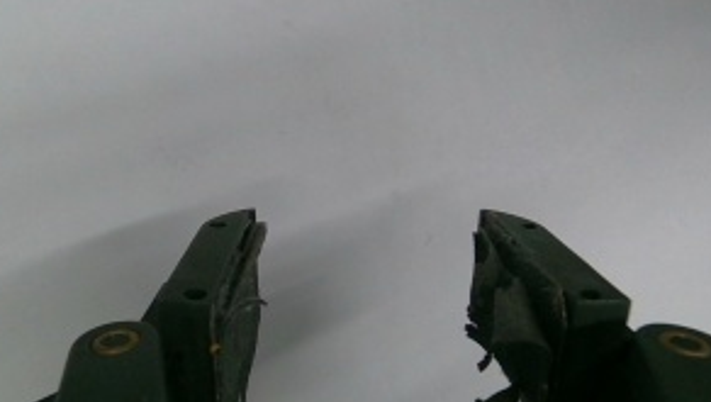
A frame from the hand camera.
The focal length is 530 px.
(1) For this image, determine the depth of the spot at pixel (81, 45). Measure in centimeters. A rough figure will do.
Solution: 13
(2) So how far away from us is the spot at pixel (191, 308) in this picture? Measure in centimeters. A rough figure will do.
Solution: 7
(3) Now find how far the spot at pixel (191, 308) is from the spot at pixel (290, 388). Measure in centimeters. A rough figure will do.
Solution: 6
(4) Less than 5 cm from the camera: is that where the spot at pixel (290, 388) is? True or false?
Solution: false
(5) When you look at this picture and think about how far things are from the camera, which would you say is nearer, the spot at pixel (59, 162) or the spot at pixel (359, 15)?
Solution: spot at pixel (59, 162)
(6) how far is it the spot at pixel (59, 162) to the spot at pixel (359, 15)
Measure in centimeters. A rough figure will do.
Solution: 9
(7) Of the two, the spot at pixel (600, 137) and the spot at pixel (366, 239), which one is farther back?
Solution: spot at pixel (600, 137)
